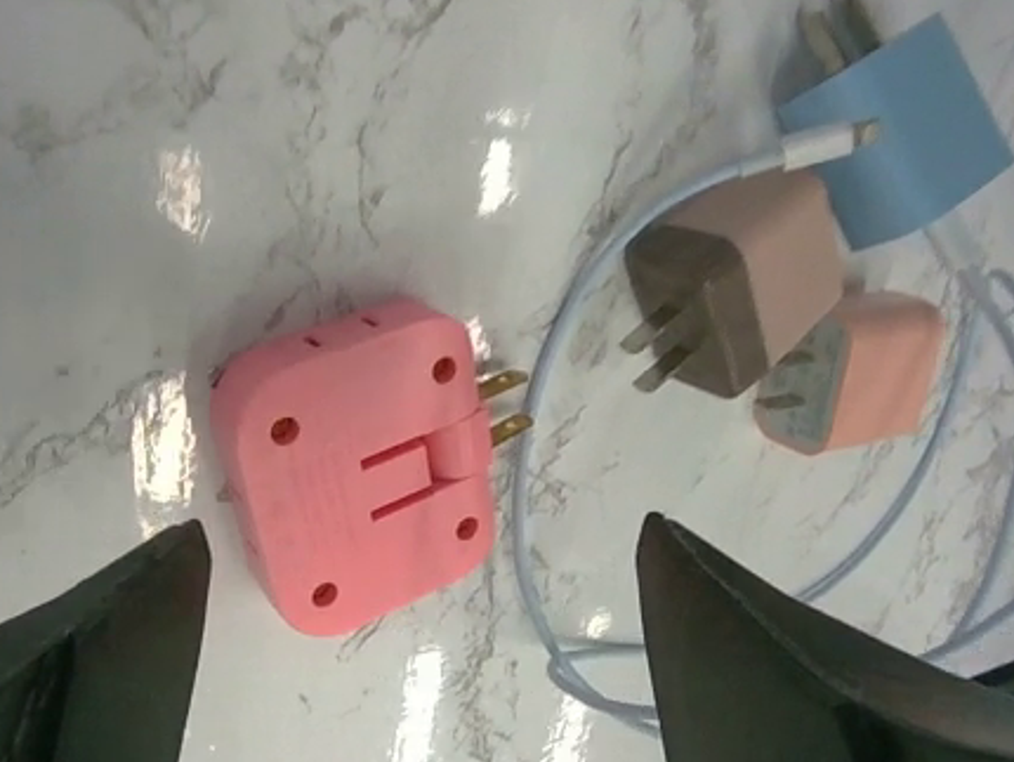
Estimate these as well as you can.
Input: Not the length, the width: how wide is the plug at pixel <734, 274>, in metres? Return JSON.
Output: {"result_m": 0.052}
Input: I'd like the distance from the camera to the plug at pixel <734, 274>. (in metres) Return JSON.
Output: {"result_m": 0.211}
